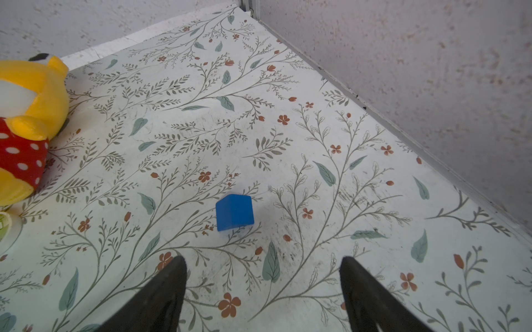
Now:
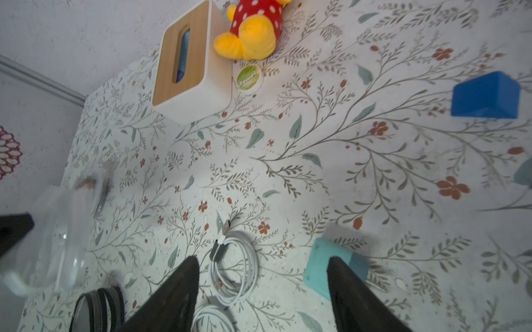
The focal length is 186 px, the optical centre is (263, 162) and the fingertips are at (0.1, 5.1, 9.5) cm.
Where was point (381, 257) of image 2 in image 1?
out of view
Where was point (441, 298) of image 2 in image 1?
out of view
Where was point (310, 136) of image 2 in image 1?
[90, 297]
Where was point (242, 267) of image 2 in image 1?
out of view
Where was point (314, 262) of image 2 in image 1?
out of view
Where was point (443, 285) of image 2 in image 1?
out of view
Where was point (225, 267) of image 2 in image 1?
out of view
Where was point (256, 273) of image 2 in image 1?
out of view
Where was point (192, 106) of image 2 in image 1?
out of view
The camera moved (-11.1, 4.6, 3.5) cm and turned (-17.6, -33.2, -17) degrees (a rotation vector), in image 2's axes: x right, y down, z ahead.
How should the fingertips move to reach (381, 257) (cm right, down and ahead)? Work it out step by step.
Match in image 1: out of view, so can't triangulate
Estimated depth ≈ 16.6 cm
Right of the camera ≈ 10.5 cm
Down from the camera ≈ 7.9 cm
Offset = (right, down, depth) - fingertips = (10.5, 7.9, 16.6) - (0.1, 5.1, 9.5) = (10.4, 2.8, 7.1) cm
Between the fingers? no
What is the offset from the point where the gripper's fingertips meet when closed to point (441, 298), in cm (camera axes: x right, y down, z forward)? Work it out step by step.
Match in image 1: out of view, so can't triangulate
Estimated depth ≈ 14.3 cm
Right of the camera ≈ 13.8 cm
Down from the camera ≈ 9.8 cm
Offset = (right, down, depth) - fingertips = (13.8, 9.8, 14.3) - (0.1, 5.1, 9.5) = (13.7, 4.7, 4.8) cm
Between the fingers? no
